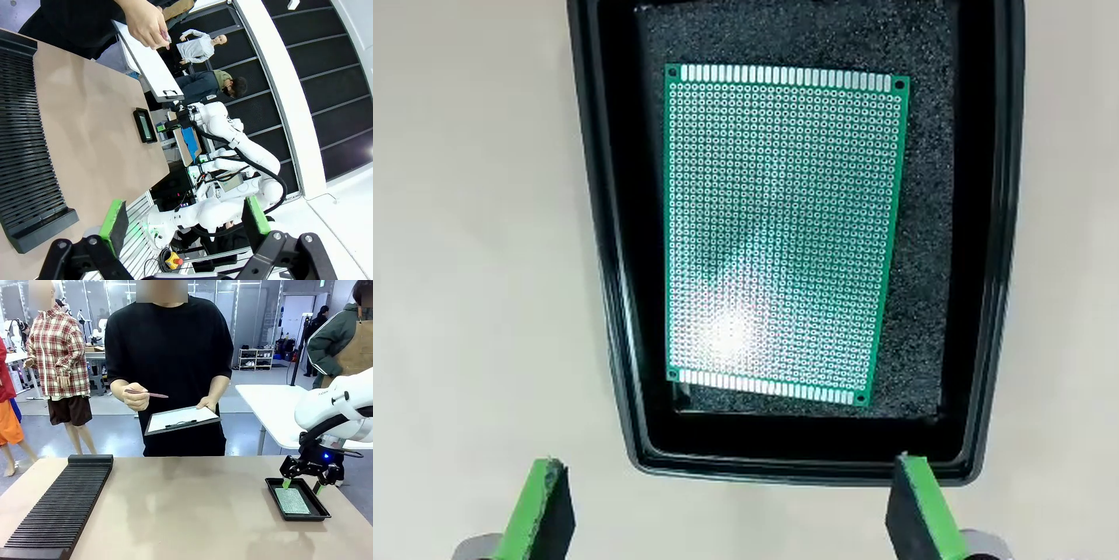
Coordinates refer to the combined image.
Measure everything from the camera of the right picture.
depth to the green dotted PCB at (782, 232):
19.8 cm
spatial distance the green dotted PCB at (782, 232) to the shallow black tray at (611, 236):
5.9 cm
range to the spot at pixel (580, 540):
28.3 cm
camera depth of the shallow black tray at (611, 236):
19.1 cm
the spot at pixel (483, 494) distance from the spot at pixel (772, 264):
21.7 cm
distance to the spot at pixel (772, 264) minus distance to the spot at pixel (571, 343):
-3.7 cm
